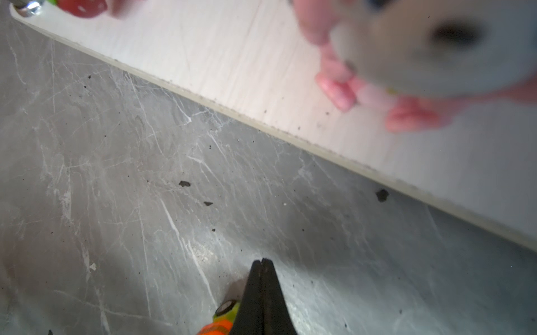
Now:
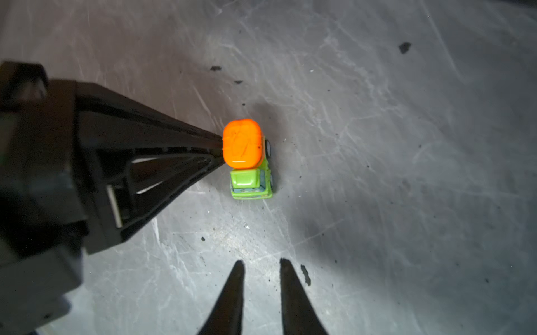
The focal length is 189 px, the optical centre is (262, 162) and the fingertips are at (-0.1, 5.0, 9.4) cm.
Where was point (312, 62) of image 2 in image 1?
[285, 195]
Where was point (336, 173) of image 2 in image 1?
[312, 327]
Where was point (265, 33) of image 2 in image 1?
[236, 152]
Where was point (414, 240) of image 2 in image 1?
out of view
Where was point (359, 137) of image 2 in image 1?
[336, 290]
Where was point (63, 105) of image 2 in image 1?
out of view
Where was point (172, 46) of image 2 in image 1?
[139, 149]
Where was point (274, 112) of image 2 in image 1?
[245, 244]
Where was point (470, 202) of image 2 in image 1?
out of view
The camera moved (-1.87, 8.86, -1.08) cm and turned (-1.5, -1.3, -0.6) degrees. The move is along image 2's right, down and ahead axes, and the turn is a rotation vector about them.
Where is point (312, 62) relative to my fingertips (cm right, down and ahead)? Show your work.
In image 1: (285, 195)
Lens distortion: small
Without the rotation = (285, 195) rotated by (1.5, 1.3, 0.6) degrees = (289, 190)
Disparity in y = 190 − 62 = 128 px
Pixels from centre = 190 − 162 = 28 px
Depth = (focal length × move down − pixels from centre × move ahead) ÷ disparity = (189 × 8.86 − 28 × (-1.08)) ÷ 128 = (1674.54 − (-30.24)) ÷ 128 = 1704.78 ÷ 128 = 13.3 cm
Right of the camera ≈ 3.5 cm
Down from the camera ≈ -6.6 cm
Offset = (right, down, depth) − fingertips = (3.5, -6.6, 13.3) − (-0.1, 5.0, 9.4) = (3.6, -11.6, 3.9) cm
Would closing now pinch that exact spot? no
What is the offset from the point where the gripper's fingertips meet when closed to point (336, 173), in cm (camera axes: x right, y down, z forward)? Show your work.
In image 1: (312, 327)
Lens distortion: small
Without the rotation = (312, 327) rotated by (1.5, 1.3, 0.6) degrees = (314, 320)
Disparity in y = 320 − 173 = 147 px
Pixels from centre = 320 − 162 = 158 px
Depth = (focal length × move down − pixels from centre × move ahead) ÷ disparity = (189 × 8.86 − 158 × (-1.08)) ÷ 147 = (1674.54 − (-170.64)) ÷ 147 = 1845.18 ÷ 147 = 12.6 cm
Right of the camera = (x − centre x) × depth ÷ focal length = (336 − 262) × 12.6 ÷ 189 = 4.9 cm
Down from the camera = (y − centre y) × depth ÷ focal length = (173 − 162) × 12.6 ÷ 189 = 0.7 cm
Offset = (right, down, depth) − fingertips = (4.9, 0.7, 12.6) − (-0.1, 5.0, 9.4) = (5.0, -4.3, 3.2) cm
Would closing now pinch that exact spot? no
